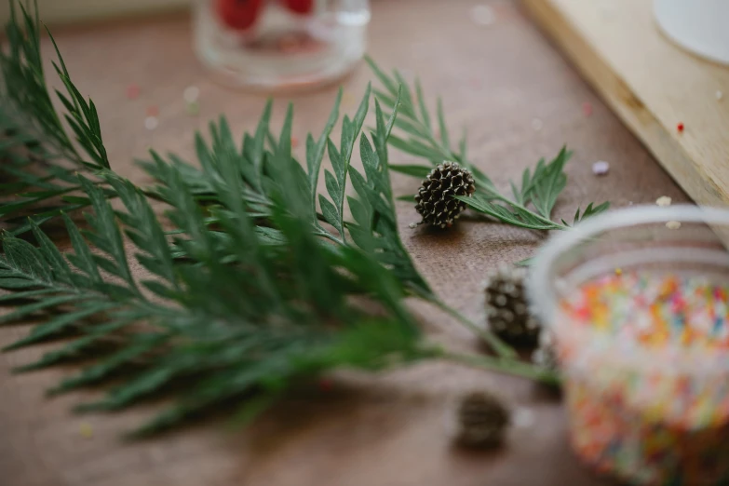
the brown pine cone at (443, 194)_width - 18 mm
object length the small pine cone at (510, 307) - 19 mm
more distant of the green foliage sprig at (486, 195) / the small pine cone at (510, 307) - The green foliage sprig
